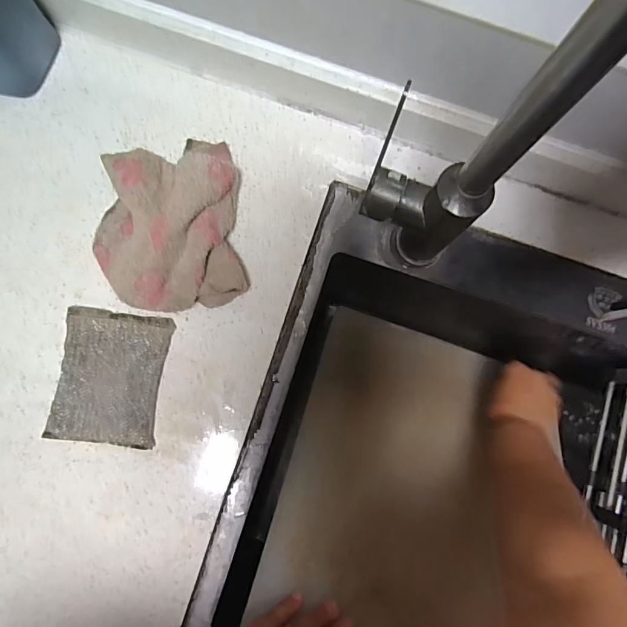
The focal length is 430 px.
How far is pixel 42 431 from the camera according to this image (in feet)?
1.244

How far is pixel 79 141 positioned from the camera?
0.416m

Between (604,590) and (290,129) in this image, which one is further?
(290,129)

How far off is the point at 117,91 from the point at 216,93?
0.319 feet

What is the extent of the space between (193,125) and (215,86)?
0.161 ft

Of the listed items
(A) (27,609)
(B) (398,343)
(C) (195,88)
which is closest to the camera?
(A) (27,609)

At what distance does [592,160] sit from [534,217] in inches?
2.72

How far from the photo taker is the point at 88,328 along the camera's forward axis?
0.380 metres

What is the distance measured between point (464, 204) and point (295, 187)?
0.181 m

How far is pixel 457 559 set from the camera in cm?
42.5

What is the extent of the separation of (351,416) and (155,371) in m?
0.230

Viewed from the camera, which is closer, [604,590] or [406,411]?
[604,590]

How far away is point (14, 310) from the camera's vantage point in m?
0.390

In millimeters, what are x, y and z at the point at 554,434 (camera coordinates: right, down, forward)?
(298, 150, 537)

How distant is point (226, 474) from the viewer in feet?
1.258

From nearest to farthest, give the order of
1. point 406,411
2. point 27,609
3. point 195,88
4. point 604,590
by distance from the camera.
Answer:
point 604,590
point 27,609
point 195,88
point 406,411

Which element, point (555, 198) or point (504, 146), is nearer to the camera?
point (504, 146)

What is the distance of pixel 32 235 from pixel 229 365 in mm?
215

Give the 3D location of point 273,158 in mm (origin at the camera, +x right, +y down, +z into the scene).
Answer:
(-39, -154, 429)

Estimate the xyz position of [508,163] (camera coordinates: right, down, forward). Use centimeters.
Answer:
(11.0, -8.5, 24.4)

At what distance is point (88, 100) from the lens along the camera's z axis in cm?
42.6

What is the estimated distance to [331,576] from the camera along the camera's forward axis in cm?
40.2

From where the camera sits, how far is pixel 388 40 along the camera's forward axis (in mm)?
492
